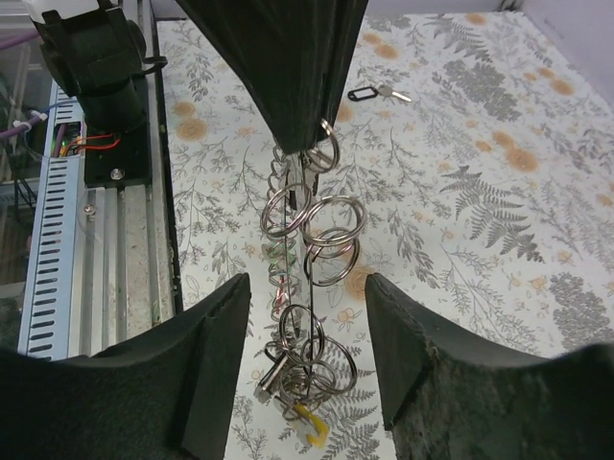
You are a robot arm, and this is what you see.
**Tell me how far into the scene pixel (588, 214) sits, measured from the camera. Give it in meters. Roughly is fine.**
The camera is 0.48 meters from pixel (588, 214).

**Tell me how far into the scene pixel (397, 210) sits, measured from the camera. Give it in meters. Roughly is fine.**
The camera is 0.45 meters from pixel (397, 210).

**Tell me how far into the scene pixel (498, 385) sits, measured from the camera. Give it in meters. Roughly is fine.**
The camera is 0.05 meters from pixel (498, 385).

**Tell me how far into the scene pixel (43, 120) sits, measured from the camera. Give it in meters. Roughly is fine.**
The camera is 0.46 meters from pixel (43, 120).

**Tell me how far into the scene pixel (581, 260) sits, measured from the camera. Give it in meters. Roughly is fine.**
The camera is 0.44 meters from pixel (581, 260).

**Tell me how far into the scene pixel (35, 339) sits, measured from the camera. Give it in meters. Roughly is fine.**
The camera is 0.33 meters from pixel (35, 339).

